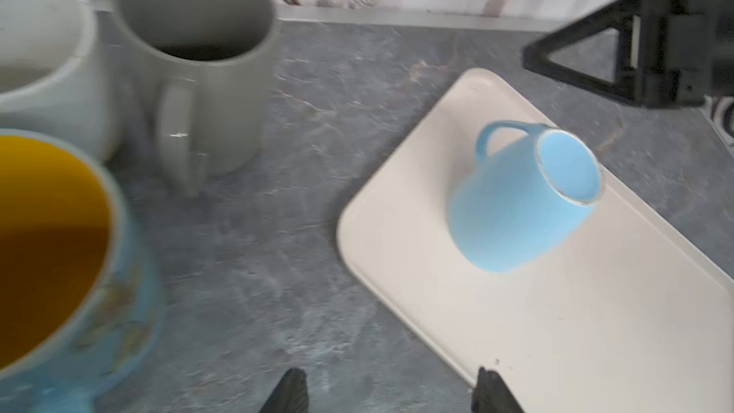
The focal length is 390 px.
Tell me whether the handle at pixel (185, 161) needs to go down or up in the image to reach the grey mug.
Up
Would a rightward motion of the gripper carry it toward the grey mug?
No
Does the handle lie to the left of the claw here?
Yes
